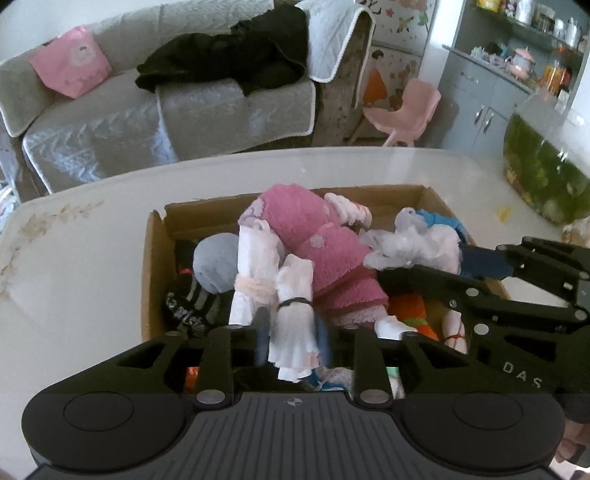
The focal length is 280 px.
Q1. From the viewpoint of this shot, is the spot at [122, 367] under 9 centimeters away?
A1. yes

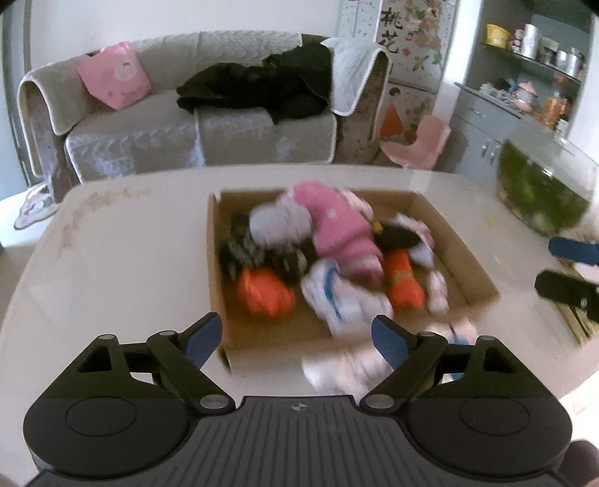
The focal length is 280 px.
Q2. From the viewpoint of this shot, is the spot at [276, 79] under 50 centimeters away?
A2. no

